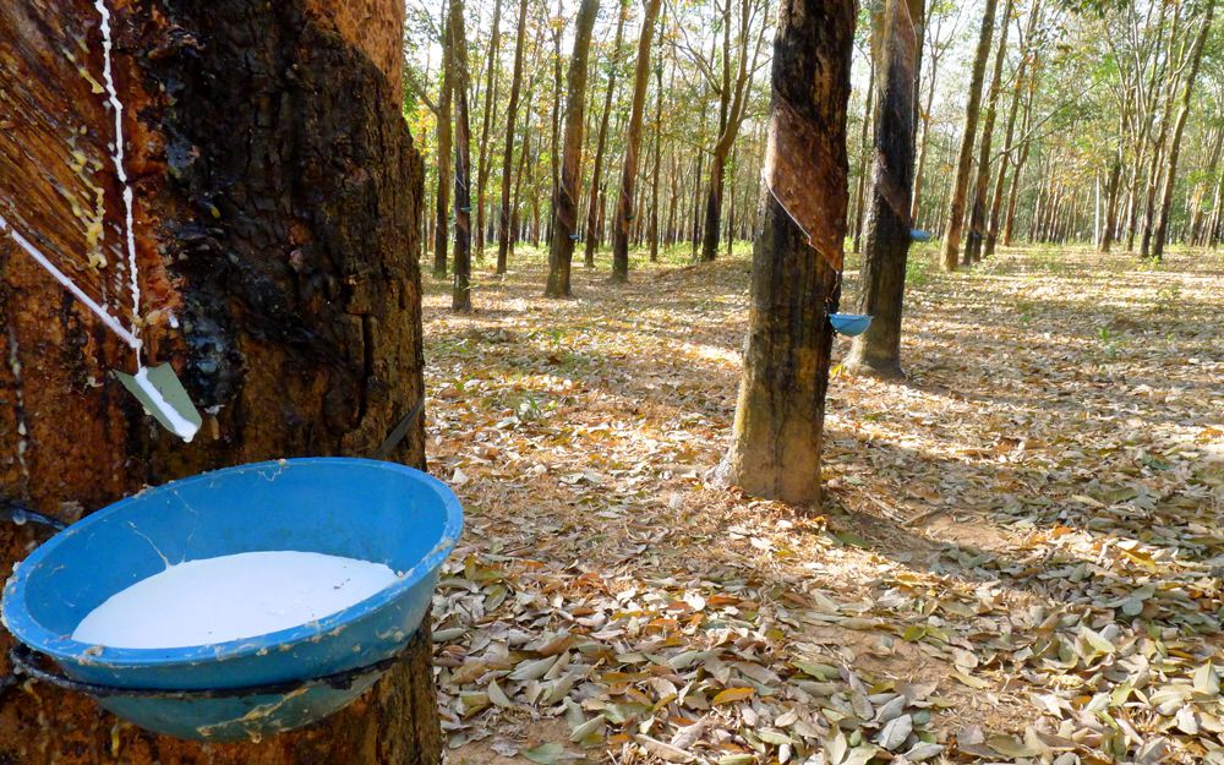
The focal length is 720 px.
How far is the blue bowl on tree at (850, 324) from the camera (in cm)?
369.9
